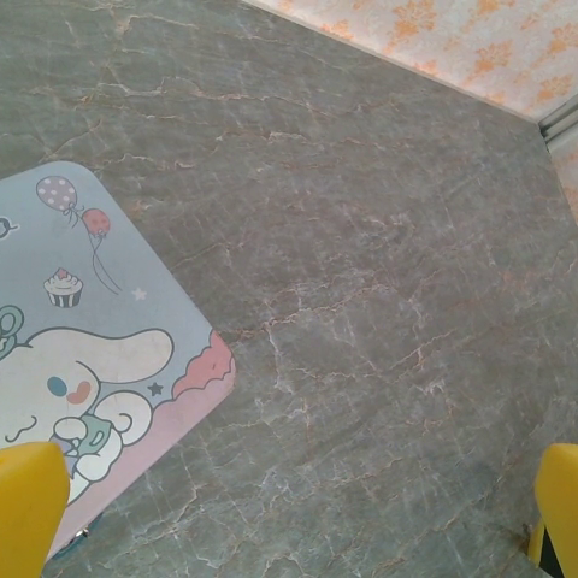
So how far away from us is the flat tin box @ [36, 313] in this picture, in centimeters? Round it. 18
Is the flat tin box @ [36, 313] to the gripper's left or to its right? left
